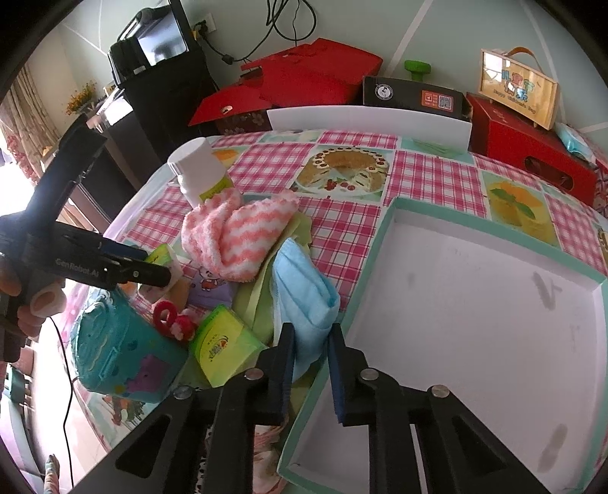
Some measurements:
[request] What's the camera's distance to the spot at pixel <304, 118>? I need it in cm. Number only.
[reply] 39.5
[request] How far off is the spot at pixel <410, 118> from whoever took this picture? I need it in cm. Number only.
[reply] 31.0
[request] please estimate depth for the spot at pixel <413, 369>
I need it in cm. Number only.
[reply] 13.9
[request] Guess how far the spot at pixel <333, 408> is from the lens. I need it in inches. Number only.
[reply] 5.3
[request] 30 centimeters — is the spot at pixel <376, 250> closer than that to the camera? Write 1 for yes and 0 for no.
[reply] 1
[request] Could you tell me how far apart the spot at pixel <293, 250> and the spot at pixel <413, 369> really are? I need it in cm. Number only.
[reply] 11.6
